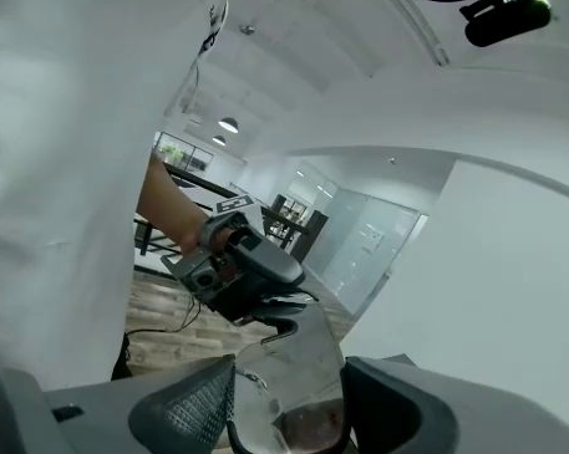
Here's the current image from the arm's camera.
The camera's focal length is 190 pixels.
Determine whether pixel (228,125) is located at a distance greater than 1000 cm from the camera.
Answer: nope
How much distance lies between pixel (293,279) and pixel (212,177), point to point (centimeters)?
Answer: about 542.9 cm
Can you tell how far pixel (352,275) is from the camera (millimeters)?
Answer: about 3473 mm
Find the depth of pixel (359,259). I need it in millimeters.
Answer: about 3516 mm
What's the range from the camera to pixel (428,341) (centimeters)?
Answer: about 81.0 cm
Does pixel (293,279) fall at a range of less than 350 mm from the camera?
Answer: yep
